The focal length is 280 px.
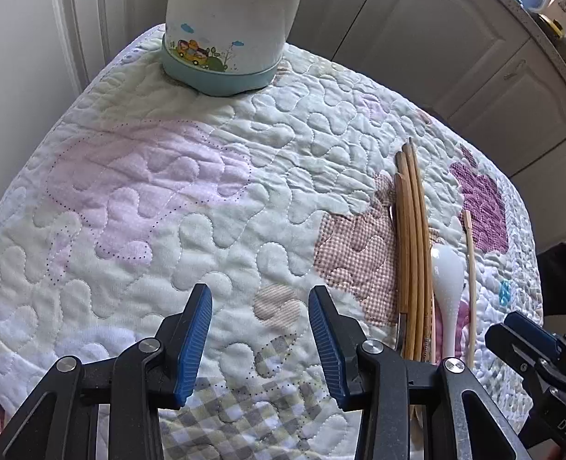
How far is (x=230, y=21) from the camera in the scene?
0.480 ft

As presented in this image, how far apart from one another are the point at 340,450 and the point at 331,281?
4.53 inches

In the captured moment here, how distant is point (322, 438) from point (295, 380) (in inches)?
1.74

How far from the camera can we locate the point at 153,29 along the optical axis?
0.218 m

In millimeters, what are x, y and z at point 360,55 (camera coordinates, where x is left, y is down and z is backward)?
(-246, -524, -725)

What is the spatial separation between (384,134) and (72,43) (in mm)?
445

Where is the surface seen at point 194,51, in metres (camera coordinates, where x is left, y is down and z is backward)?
(0.061, -0.128, -0.167)

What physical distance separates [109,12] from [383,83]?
2.604 feet

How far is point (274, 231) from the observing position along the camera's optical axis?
0.178 meters

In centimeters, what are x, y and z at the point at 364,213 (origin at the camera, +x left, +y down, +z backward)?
(-6.1, -1.2, -20.7)

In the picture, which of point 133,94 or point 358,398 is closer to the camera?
point 358,398

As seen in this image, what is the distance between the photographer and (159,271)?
14.7 cm

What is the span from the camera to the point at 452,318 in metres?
0.200

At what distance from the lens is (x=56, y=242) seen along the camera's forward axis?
5.03 inches

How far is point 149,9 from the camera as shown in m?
0.423

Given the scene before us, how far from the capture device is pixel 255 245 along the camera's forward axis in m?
0.172

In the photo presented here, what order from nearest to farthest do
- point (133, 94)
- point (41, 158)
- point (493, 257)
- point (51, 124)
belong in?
point (41, 158), point (133, 94), point (493, 257), point (51, 124)

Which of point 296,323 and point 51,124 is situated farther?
point 51,124

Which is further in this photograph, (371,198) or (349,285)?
(371,198)

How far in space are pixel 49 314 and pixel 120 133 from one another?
128 millimetres

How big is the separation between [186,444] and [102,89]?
9.97 inches

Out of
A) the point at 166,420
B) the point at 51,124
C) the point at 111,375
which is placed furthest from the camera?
the point at 51,124

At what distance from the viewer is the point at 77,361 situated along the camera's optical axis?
0.060 m
